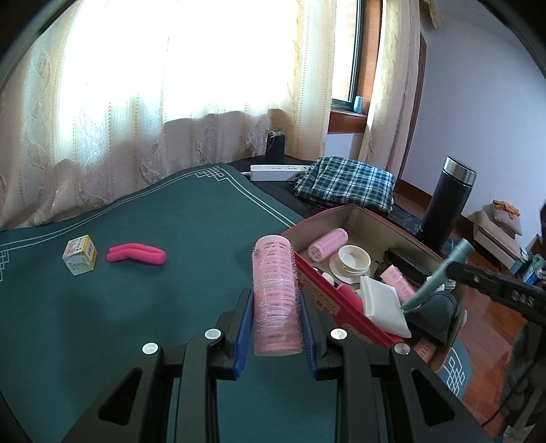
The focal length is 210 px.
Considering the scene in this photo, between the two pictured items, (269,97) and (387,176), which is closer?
(387,176)

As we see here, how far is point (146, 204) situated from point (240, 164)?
302mm

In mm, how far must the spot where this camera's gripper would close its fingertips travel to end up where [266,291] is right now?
23

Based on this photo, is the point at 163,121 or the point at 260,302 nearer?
the point at 260,302

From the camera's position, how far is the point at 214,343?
0.074m

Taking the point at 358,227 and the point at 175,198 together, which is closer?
the point at 358,227

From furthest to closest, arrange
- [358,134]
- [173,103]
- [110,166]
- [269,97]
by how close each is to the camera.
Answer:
[358,134] → [269,97] → [173,103] → [110,166]

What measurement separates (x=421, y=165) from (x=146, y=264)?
9.333ft

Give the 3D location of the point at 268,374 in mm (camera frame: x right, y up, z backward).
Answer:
(-8, -138, -184)

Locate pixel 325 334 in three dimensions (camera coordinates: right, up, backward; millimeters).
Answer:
(21, -40, -81)

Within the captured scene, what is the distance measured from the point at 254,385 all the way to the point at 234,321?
137mm

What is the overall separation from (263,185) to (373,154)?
0.966 metres

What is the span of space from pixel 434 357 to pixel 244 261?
28.3 centimetres

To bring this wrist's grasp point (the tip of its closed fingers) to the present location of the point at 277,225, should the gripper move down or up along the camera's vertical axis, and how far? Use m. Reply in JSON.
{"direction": "up", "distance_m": 0.061}

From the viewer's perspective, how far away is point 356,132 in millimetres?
1041

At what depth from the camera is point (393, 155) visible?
122.5cm

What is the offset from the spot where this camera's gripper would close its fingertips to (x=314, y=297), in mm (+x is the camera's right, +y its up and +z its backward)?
(44, -31, -99)

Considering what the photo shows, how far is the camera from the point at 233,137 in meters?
0.571

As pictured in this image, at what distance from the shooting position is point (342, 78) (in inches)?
37.02

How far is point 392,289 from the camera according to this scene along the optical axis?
0.211 m

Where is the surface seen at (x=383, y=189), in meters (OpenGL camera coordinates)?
(0.227, 0.107, -0.392)

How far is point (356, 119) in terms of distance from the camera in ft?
3.207

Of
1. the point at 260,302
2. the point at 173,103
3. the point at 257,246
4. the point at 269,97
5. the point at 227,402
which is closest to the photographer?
the point at 260,302

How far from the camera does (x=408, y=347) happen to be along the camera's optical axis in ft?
0.205

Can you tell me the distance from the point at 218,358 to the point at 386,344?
0.161m

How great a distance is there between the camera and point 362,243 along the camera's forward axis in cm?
34.9

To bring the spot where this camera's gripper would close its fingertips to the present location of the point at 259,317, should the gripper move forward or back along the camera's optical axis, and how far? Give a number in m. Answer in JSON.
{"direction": "back", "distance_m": 0.028}
